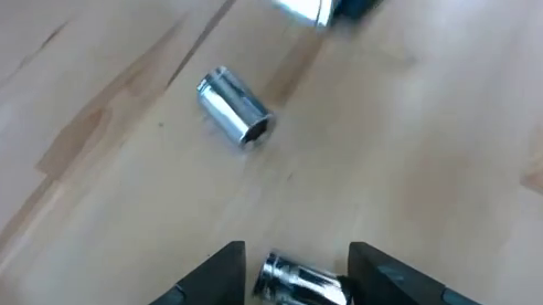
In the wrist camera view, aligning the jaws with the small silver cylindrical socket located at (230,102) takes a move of 0.9 in left and 1.7 in up.
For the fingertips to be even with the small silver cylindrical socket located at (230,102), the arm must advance 1.0 in.
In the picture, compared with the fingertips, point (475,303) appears lower.
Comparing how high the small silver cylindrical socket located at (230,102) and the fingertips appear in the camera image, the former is higher.
